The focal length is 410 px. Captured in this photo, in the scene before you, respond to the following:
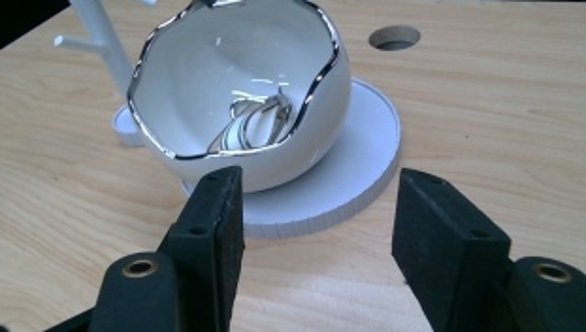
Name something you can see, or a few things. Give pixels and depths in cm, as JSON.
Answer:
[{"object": "bowl", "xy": [240, 87], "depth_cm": 31.3}]

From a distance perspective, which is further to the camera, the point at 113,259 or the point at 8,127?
the point at 8,127

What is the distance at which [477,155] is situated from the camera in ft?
0.92

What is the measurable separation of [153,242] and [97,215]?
0.06m

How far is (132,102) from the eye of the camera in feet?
0.79

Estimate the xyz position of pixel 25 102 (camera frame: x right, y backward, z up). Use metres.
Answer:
(-0.304, -0.461, 0.072)

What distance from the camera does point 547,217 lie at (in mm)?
235

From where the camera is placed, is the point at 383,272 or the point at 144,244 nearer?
the point at 383,272

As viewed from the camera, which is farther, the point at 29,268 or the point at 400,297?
the point at 29,268

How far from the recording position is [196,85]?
304mm

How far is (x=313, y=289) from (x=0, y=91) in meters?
0.48

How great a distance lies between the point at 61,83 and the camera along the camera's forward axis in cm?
47.7

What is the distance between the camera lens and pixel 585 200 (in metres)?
0.24

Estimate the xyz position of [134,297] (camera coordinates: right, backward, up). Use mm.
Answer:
(-24, -61, -20)

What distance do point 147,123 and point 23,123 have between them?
0.873 feet

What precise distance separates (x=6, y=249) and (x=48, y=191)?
0.06m

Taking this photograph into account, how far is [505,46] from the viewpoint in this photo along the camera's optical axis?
1.193 ft

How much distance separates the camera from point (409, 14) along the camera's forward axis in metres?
0.44
